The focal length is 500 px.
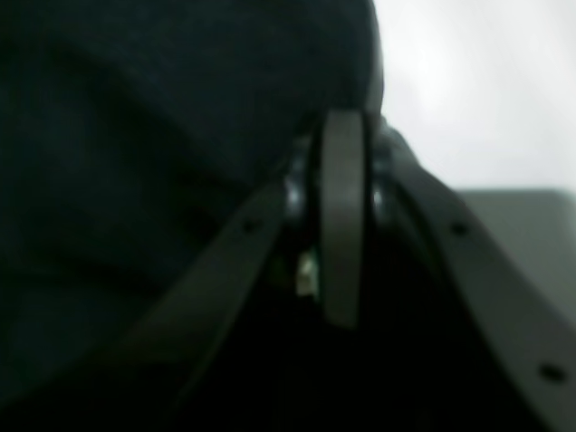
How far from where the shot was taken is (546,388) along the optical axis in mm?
53

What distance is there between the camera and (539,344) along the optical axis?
0.192 ft

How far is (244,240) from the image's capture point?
0.085 metres

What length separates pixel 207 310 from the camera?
7.0 cm

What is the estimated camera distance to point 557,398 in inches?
2.03

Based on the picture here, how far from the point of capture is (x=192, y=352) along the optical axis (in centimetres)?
6.3

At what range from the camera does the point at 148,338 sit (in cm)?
6.7
